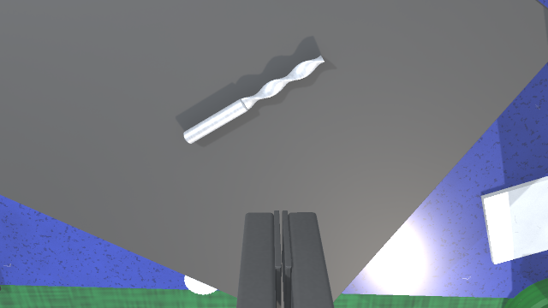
The z-distance from the camera to the box located at (x=289, y=151) is 199 mm.
The depth of the spot at pixel (x=260, y=111) is 191 mm.
A string stretched from the box located at (x=289, y=151) to the tile located at (x=517, y=220) would measure 228 mm.
Measured from the camera, the tile located at (x=517, y=220) is 321 mm away.
The range from the camera to the spot at pixel (x=139, y=104) is 188 mm.
The depth of the spot at pixel (x=256, y=34) is 175 mm.
